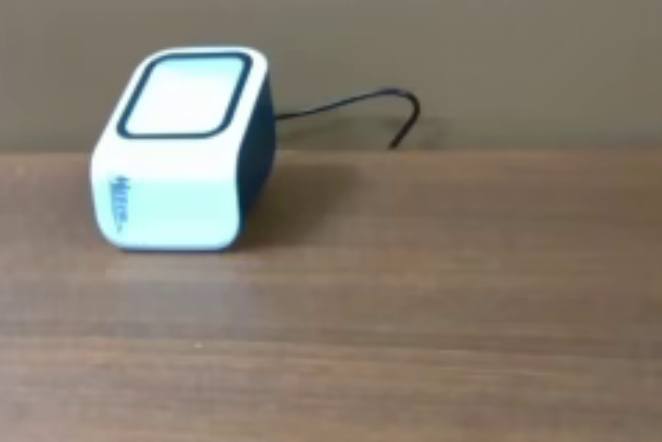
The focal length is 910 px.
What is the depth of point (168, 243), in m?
0.526
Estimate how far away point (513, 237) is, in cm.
51.5
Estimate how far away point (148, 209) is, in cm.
51.8
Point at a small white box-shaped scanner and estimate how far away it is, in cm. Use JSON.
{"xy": [182, 154], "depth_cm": 51.2}
